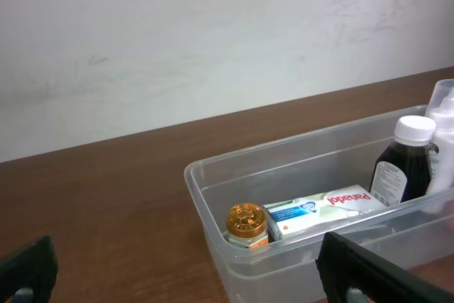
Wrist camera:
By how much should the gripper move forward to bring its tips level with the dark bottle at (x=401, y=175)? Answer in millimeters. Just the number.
171

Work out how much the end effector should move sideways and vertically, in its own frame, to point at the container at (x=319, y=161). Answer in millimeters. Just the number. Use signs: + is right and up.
154, -81

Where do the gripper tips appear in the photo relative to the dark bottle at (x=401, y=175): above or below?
below

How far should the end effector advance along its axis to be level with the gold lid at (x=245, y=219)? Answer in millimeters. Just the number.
146

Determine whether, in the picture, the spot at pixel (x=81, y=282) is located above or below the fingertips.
below

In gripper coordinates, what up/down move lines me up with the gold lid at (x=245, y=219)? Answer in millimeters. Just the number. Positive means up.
-109

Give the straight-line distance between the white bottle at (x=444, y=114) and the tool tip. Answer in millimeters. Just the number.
315

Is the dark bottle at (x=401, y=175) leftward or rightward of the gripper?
right

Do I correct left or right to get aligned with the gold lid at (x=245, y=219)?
right

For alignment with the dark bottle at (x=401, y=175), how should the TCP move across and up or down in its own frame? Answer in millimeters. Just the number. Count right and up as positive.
219, -73

